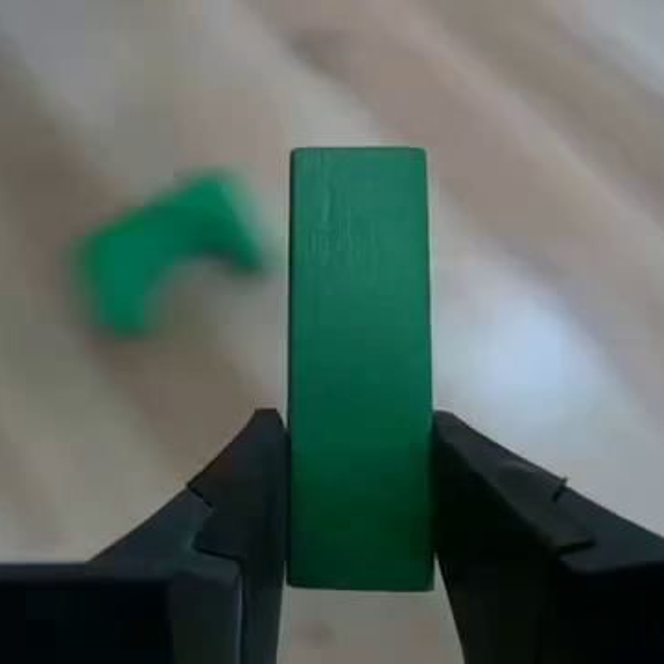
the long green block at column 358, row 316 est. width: 0.023 metres.
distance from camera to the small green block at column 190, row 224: 0.196 metres.
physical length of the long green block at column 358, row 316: 0.072 metres.
